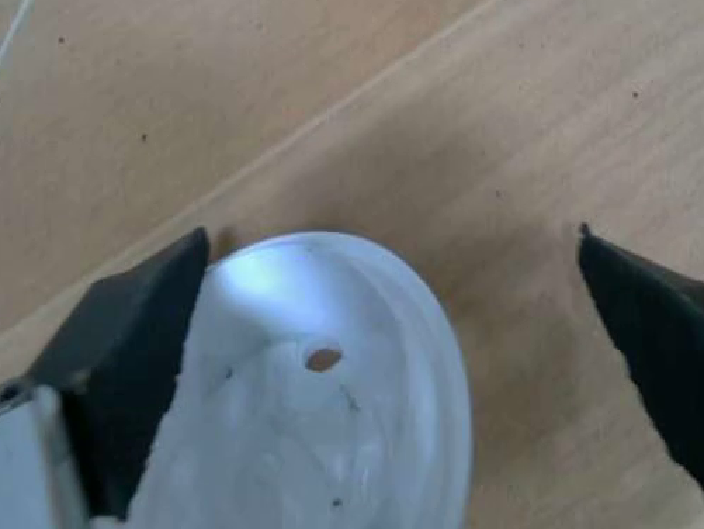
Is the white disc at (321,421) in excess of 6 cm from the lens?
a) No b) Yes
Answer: b)
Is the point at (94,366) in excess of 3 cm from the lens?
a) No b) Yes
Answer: b)
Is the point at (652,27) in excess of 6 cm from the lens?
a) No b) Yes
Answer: b)
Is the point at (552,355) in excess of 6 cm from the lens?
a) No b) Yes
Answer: b)
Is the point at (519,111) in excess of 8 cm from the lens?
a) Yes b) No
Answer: a)
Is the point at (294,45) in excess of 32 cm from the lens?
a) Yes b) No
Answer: b)
